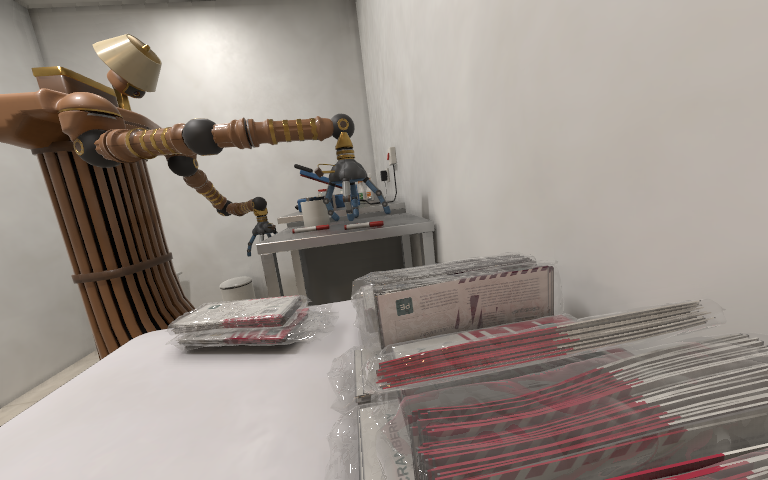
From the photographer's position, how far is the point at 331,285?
1389 millimetres

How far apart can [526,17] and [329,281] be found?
122.3 cm

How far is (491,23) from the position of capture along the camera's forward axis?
1.500ft

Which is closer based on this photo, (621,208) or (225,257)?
(621,208)

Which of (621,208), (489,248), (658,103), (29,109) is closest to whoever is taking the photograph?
(658,103)

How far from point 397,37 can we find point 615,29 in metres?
1.027

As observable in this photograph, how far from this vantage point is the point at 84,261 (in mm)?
1058

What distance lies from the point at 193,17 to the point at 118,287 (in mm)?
2266

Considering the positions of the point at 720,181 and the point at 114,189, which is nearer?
the point at 720,181

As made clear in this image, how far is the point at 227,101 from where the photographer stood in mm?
2299

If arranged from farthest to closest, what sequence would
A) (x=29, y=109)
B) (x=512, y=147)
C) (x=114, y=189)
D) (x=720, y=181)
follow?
(x=114, y=189) → (x=29, y=109) → (x=512, y=147) → (x=720, y=181)

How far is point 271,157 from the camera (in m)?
2.410

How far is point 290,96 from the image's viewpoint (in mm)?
2352

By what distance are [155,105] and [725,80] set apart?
3.087 meters

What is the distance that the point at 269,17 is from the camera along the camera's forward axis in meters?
2.240

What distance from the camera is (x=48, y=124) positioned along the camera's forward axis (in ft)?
3.083

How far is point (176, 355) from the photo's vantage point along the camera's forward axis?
1.495 ft

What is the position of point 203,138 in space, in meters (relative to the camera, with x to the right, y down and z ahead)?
(-0.518, -0.292, 0.793)

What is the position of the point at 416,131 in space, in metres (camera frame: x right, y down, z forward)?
(0.117, -0.391, 0.996)

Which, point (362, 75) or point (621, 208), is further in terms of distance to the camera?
point (362, 75)

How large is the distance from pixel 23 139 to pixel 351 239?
1.124 meters

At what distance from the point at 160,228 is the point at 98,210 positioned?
302 mm

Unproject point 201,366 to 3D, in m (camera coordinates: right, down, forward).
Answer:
(-0.274, 0.190, 0.414)
